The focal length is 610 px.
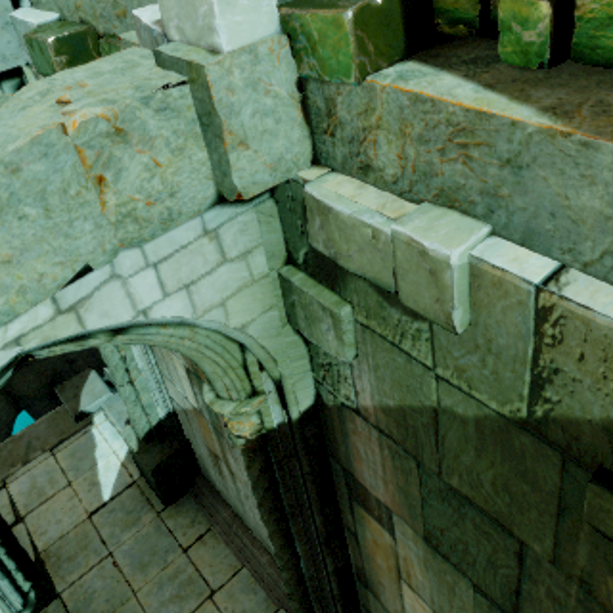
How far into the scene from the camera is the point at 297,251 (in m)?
3.87

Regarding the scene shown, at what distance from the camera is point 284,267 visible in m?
4.02

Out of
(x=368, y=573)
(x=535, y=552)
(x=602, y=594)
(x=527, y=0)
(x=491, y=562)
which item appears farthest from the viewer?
(x=368, y=573)

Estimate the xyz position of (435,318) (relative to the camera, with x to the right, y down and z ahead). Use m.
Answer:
(0.61, 0.04, 2.92)

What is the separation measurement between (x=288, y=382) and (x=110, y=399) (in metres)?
8.37

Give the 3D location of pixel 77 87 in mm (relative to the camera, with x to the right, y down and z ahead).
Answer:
(-1172, -1127, 3012)

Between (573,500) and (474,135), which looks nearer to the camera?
(474,135)

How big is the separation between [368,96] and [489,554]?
286cm

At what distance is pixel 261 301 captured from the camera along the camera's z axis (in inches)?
158

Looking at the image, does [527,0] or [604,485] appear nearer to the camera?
[527,0]

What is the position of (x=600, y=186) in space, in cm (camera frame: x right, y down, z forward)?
(106, -44, 214)

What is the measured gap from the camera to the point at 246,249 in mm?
3726

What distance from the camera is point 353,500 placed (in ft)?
18.0

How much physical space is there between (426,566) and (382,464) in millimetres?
927

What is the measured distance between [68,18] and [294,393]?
3.99m

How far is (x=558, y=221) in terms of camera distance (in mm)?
2371

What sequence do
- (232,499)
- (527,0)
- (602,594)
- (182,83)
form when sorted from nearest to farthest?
(527,0) < (182,83) < (602,594) < (232,499)

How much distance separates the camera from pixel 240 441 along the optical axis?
5015mm

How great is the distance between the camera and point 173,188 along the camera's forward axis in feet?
10.4

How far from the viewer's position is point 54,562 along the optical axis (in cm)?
1004

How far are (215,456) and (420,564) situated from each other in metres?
4.54

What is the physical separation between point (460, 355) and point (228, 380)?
6.47ft

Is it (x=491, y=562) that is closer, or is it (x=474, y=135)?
(x=474, y=135)
